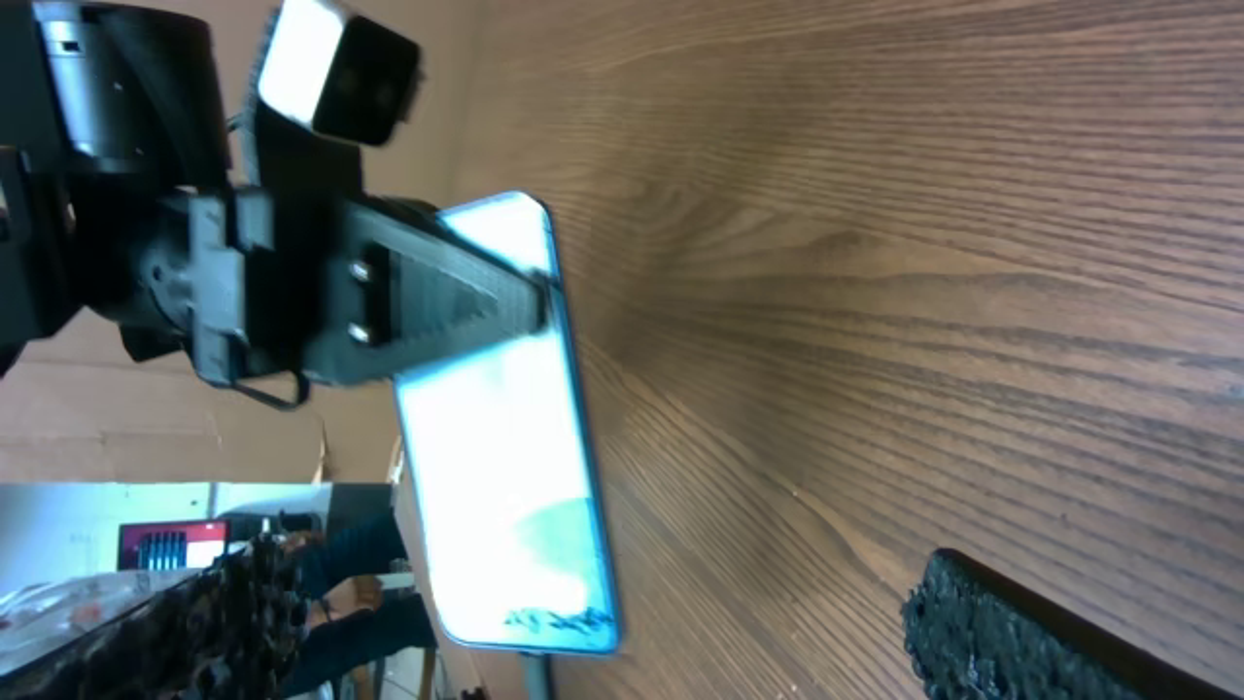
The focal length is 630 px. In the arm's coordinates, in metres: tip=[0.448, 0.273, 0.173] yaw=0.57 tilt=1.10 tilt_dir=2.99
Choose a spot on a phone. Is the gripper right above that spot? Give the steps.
Phone: at (490, 405)
Going straight down, the gripper lands at: (1093, 528)
Error right in the image: about -0.120 m
Error up in the image: about 0.039 m
Image right, in the arm's axes = (cos(yaw), sin(yaw)) = (cos(0.57), sin(0.57)) = (0.842, 0.540)
Image up, in the arm's axes = (-sin(yaw), cos(yaw)) = (-0.540, 0.842)
Move = error right * image right + error up * image up = -0.120 * (0.842, 0.540) + 0.039 * (-0.540, 0.842) = (-0.122, -0.032) m
New position = tip + move = (0.448, 0.273) + (-0.122, -0.032) = (0.326, 0.241) m
Length of the move = sqrt((-0.122)^2 + (-0.032)^2) = 0.126 m
Lined up (within 0.02 m)? 0.126 >= 0.02, so no
